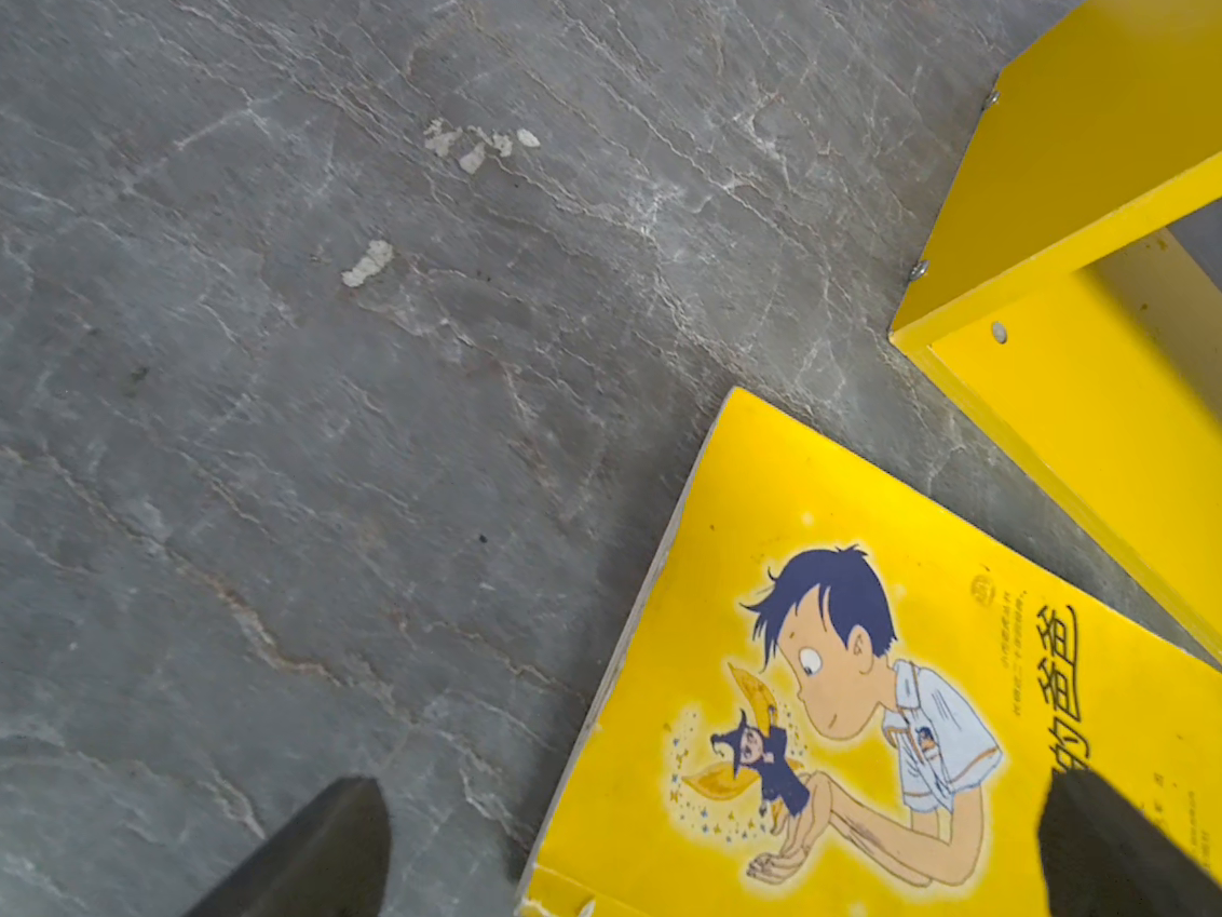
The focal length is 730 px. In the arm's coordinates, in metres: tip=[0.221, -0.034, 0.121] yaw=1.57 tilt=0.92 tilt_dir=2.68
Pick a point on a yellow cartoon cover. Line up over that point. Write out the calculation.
Yellow cartoon cover: at (855, 688)
Going straight down, the gripper lands at: (467, 748)
Offset right in the picture ≈ 0.105 m
Offset up in the picture ≈ 0.012 m
Picture right, in the arm's axes = (cos(yaw), sin(yaw)) = (cos(1.57), sin(1.57)) = (0.001, 1.000)
Picture up, in the arm's axes = (-sin(yaw), cos(yaw)) = (-1.000, 0.001)
Move = offset right × picture right + offset up × picture up = 0.105 × (0.001, 1.000) + 0.012 × (-1.000, 0.001) = (-0.012, 0.105) m
Target = tip + move = (0.221, -0.034) + (-0.012, 0.105) = (0.209, 0.071) m
Length of the move = √((-0.012)² + 0.105²) = 0.106 m
Lined up already (within 0.02 m)? 0.106 ≥ 0.02, so no
